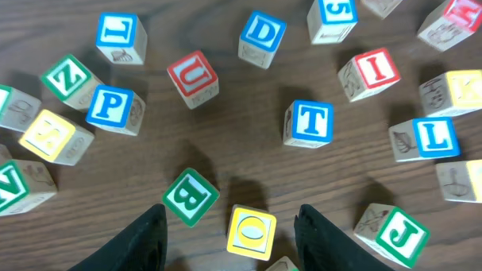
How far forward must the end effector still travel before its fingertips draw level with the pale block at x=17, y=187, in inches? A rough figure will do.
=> 3 in.
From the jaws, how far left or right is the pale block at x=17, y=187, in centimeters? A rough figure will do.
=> 15 cm to the left, roughly.
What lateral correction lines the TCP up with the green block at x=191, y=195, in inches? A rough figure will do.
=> 1 in to the left.
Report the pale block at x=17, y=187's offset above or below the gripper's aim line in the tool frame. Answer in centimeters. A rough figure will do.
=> The TCP, moving up or down in the end effector's frame to center on the pale block at x=17, y=187, needs to go 4 cm down.
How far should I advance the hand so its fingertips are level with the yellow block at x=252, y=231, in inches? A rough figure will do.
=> It's 2 in.
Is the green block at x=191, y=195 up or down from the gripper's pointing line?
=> In gripper coordinates, pointing straight at the green block at x=191, y=195 requires the gripper to move down.
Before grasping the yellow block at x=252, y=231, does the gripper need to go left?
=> no
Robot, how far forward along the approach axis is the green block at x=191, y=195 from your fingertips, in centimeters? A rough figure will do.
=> That'd be 7 cm.
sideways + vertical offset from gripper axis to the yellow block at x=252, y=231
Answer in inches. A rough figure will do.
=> It's 1 in to the right and 3 in down in the gripper's frame.
